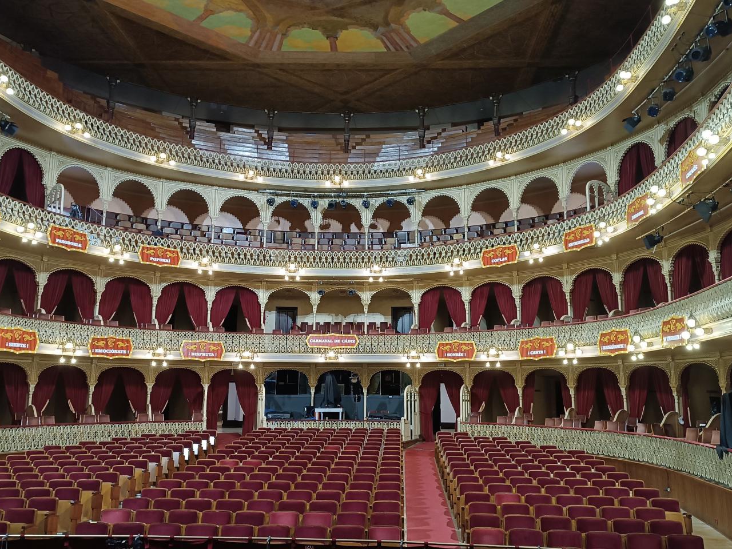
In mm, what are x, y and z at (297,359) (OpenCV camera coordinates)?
(-2557, 3157, 23703)

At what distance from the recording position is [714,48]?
15106mm

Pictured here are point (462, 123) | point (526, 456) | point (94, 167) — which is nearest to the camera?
point (526, 456)

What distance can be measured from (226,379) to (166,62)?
40.8 ft

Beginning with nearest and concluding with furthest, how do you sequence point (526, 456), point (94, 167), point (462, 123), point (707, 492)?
point (707, 492), point (526, 456), point (94, 167), point (462, 123)

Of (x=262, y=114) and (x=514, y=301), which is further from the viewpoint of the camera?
(x=262, y=114)

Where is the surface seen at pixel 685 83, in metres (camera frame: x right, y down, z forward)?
(8.07, -4.83, 16.00)

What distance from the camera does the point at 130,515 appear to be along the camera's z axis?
8412 millimetres

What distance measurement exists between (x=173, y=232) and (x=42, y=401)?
8.19 metres

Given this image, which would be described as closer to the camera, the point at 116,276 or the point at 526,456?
the point at 526,456

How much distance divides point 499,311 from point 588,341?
708 centimetres

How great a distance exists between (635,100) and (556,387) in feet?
37.7

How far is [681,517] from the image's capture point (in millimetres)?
8536

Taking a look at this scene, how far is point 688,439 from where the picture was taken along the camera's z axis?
13.1 metres

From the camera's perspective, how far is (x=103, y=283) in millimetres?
23176

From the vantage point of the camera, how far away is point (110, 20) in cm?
2159

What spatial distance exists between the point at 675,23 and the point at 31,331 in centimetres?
1894

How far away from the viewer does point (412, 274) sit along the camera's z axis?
24371 mm

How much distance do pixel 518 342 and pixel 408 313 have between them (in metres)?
7.68

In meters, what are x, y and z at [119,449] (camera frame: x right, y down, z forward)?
(-5.87, 4.16, 15.24)

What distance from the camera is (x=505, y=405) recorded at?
2464cm

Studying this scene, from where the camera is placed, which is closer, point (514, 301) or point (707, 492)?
point (707, 492)

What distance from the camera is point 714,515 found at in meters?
11.1
